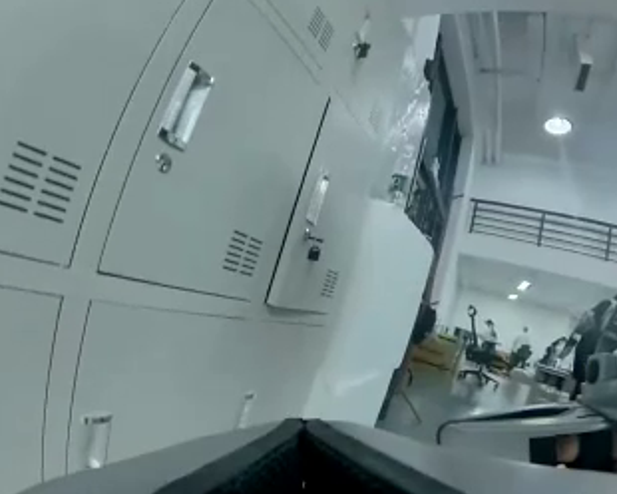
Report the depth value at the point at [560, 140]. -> 4.862 meters
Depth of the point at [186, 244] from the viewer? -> 0.368 meters
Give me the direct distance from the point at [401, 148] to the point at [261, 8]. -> 0.614 meters
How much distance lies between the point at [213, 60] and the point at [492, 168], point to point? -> 6.911 meters
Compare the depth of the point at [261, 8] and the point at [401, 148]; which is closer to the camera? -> The point at [261, 8]
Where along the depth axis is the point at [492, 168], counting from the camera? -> 5.785 meters
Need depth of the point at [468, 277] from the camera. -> 5.230 meters
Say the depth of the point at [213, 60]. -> 0.350 meters
